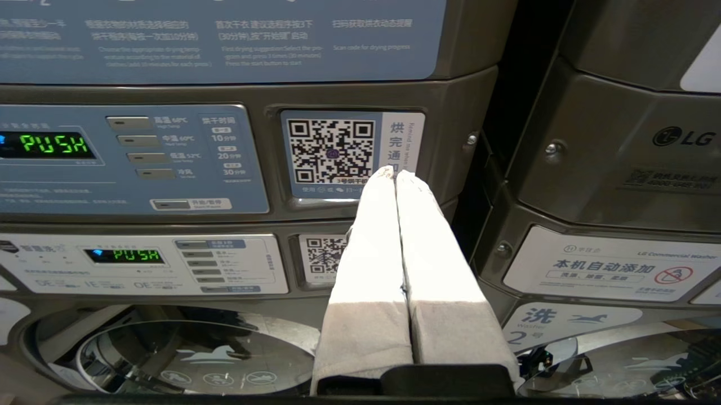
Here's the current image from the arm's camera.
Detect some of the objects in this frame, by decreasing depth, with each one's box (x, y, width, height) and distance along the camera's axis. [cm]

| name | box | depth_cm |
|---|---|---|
| gray washing machine | [470, 0, 251, 353] | 31.9 |
| gray washing machine | [0, 0, 516, 403] | 28.1 |

